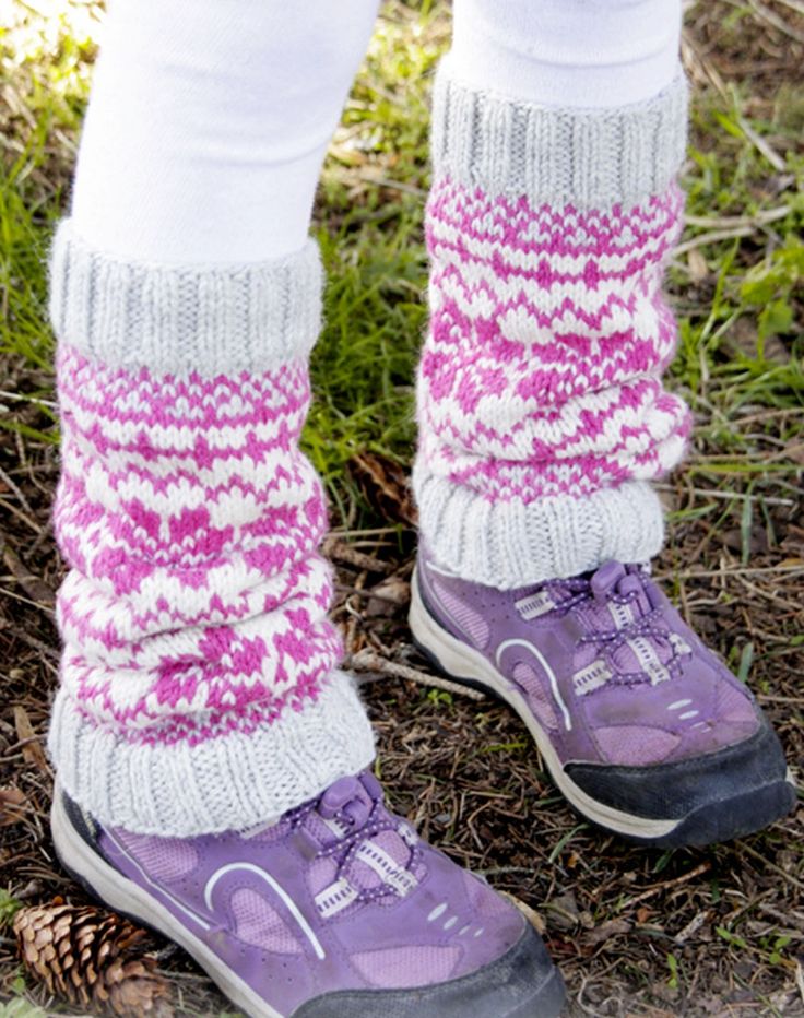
Any idea how wide the purple sneaker seen at (613, 701) is?
(A) 0.179m (B) 0.090m
Answer:
B
Which is bigger, the black rubber toe cap seen at (699, 790) or the grey ribbed cuff seen at (212, 766)?
(A) the black rubber toe cap (B) the grey ribbed cuff
Answer:
B
The twig seen at (408, 673): how wide?
Answer:
0.006m
how far away is the white rubber sole seen at (498, 683) from the purple sneaker seen at (613, 701)
(A) 0.037m (B) 0.075m
Answer:
B
